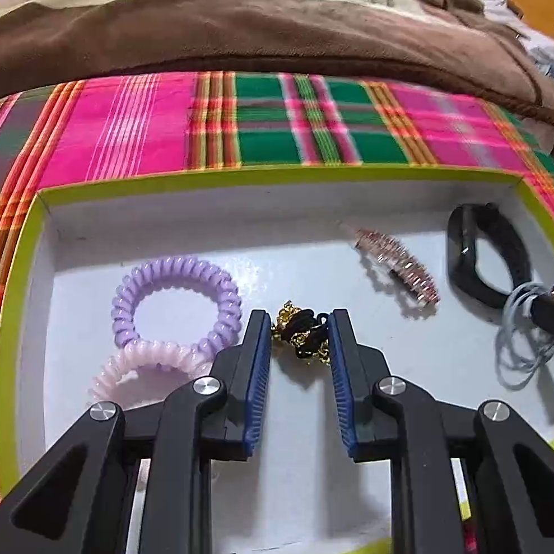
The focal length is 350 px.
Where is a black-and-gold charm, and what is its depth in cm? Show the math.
Pixel: (298, 327)
Edges: (296, 356), (312, 310)
Size in pixels = √((312 − 296)² + (356 − 310)²) = 49 px
Physical size ≈ 1.8 cm
Distance from the camera = focal length × physical size ÷ size in pixels = 350 × 1.8 ÷ 49 = 12.9 cm
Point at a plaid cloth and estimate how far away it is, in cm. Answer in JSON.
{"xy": [58, 133], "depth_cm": 18.8}
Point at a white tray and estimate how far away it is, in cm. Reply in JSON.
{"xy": [301, 502], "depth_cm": 9.5}
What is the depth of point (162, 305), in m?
0.133
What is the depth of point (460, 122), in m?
0.284
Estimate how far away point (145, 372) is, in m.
0.114
